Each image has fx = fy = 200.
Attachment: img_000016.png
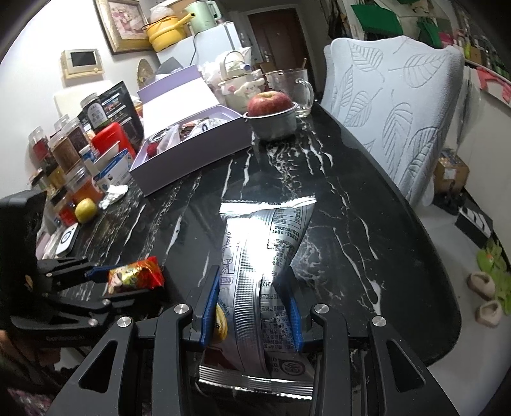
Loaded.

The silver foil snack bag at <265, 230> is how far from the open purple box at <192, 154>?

~0.262 metres

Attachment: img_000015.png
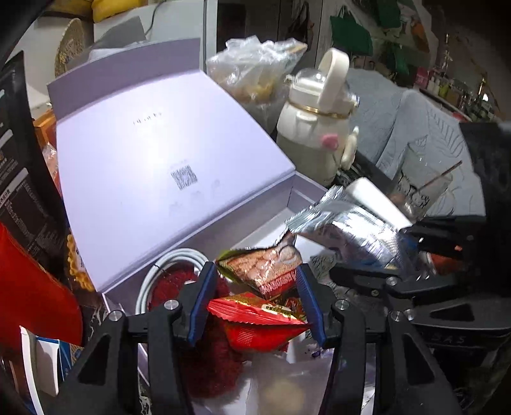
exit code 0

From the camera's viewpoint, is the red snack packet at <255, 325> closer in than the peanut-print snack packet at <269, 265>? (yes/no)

Yes

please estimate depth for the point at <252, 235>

~0.212 metres

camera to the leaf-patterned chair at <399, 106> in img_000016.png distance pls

~0.249 metres

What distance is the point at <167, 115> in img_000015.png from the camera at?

~0.175 metres

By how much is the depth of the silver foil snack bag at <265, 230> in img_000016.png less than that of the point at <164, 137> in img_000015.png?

0.067 metres

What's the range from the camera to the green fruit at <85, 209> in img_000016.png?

~0.319 metres

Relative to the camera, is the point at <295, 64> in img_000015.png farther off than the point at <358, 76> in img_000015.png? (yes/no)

No

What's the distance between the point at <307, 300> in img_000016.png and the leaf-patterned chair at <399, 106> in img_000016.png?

~0.398 metres

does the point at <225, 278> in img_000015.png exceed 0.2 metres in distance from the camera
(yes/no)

No

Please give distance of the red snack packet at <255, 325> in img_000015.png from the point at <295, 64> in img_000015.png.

~0.370 metres

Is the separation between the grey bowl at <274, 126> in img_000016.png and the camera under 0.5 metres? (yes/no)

Yes

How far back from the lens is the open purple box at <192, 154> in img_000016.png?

~0.308 metres

